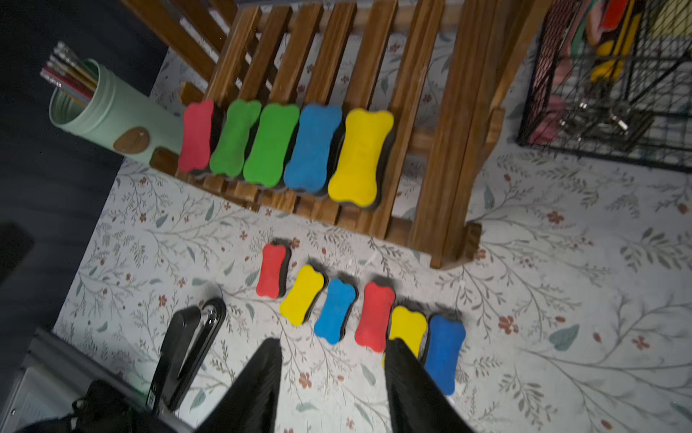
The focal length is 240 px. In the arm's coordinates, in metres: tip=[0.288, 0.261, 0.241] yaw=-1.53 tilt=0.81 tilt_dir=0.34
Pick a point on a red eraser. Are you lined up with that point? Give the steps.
Red eraser: at (378, 301)
Going straight down, the gripper lands at: (389, 312)
Offset right in the image ≈ -0.012 m
Offset up in the image ≈ 0.011 m
Image right, in the arm's axes = (cos(yaw), sin(yaw)) = (cos(-1.53), sin(-1.53)) = (0.041, -0.999)
Image up, in the arm's axes = (-sin(yaw), cos(yaw)) = (0.999, 0.041)
Move = offset right × image right + offset up × image up = -0.012 × (0.041, -0.999) + 0.011 × (0.999, 0.041) = (0.010, 0.012) m
Goal = tip + move = (0.288, 0.261) + (0.010, 0.012) = (0.298, 0.273) m
Distance to move = √(0.010² + 0.012²) = 0.016 m
Lined up (within 0.02 m)? 0.016 < 0.02, so yes
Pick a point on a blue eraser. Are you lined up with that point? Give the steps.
Blue eraser: at (330, 327)
Going straight down, the gripper lands at: (389, 312)
Offset right in the image ≈ -0.073 m
Offset up in the image ≈ -0.018 m
Image right, in the arm's axes = (cos(yaw), sin(yaw)) = (cos(-1.53), sin(-1.53)) = (0.041, -0.999)
Image up, in the arm's axes = (-sin(yaw), cos(yaw)) = (0.999, 0.041)
Move = offset right × image right + offset up × image up = -0.073 × (0.041, -0.999) + (-0.018) × (0.999, 0.041) = (-0.021, 0.072) m
Goal = tip + move = (0.288, 0.261) + (-0.021, 0.072) = (0.267, 0.333) m
Distance to move = √((-0.021)² + 0.072²) = 0.075 m
Lined up (within 0.02 m)? 0.075 ≥ 0.02, so no
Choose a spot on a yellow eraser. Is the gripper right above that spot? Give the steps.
Yellow eraser: at (294, 309)
Going straight down, the gripper lands at: (389, 312)
Offset right in the image ≈ -0.123 m
Offset up in the image ≈ 0.001 m
Image right, in the arm's axes = (cos(yaw), sin(yaw)) = (cos(-1.53), sin(-1.53)) = (0.041, -0.999)
Image up, in the arm's axes = (-sin(yaw), cos(yaw)) = (0.999, 0.041)
Move = offset right × image right + offset up × image up = -0.123 × (0.041, -0.999) + 0.001 × (0.999, 0.041) = (-0.004, 0.123) m
Goal = tip + move = (0.288, 0.261) + (-0.004, 0.123) = (0.284, 0.384) m
Distance to move = √((-0.004)² + 0.123²) = 0.123 m
Lined up (within 0.02 m)? 0.123 ≥ 0.02, so no
